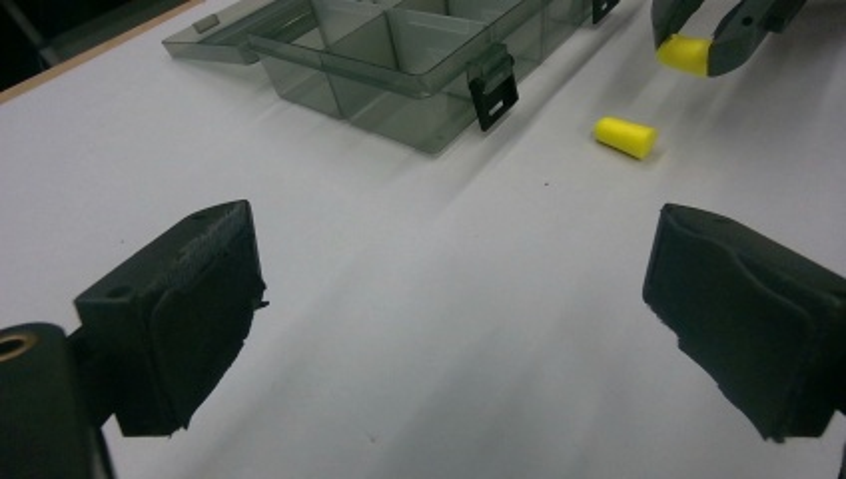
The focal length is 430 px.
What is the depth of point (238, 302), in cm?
8.5
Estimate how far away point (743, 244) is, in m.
0.070
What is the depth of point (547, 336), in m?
0.137
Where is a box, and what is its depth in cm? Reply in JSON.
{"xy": [400, 102], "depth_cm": 19.2}
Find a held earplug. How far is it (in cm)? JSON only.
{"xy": [685, 52], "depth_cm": 16.1}
